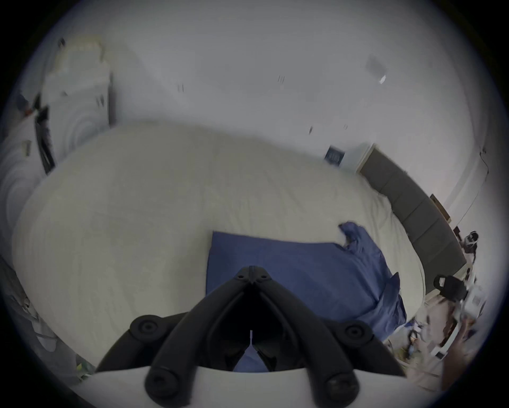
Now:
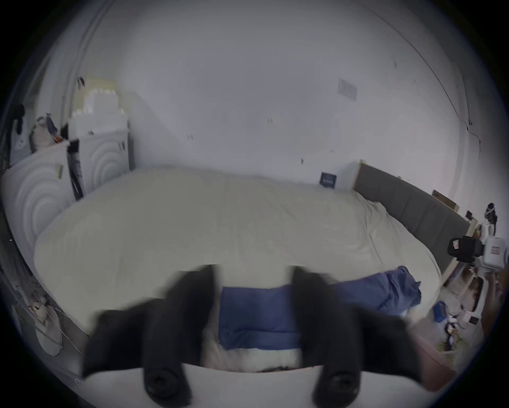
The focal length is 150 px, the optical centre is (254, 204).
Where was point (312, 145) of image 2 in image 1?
[326, 114]
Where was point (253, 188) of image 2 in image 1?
[249, 156]
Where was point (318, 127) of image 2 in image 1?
[337, 96]
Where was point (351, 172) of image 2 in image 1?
[361, 154]
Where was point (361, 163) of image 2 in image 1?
[374, 148]
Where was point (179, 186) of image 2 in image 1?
[156, 148]
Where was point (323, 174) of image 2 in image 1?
[331, 148]
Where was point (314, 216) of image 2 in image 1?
[320, 205]
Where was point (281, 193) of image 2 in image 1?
[284, 167]
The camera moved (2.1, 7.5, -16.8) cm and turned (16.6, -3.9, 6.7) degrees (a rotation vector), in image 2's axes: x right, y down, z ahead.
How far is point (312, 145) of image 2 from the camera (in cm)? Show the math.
In image 1: (326, 114)
Lens distortion: too large to triangulate
Depth ~ 118.9 cm
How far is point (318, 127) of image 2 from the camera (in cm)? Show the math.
In image 1: (337, 96)
Lens distortion: too large to triangulate
Depth ~ 111.7 cm
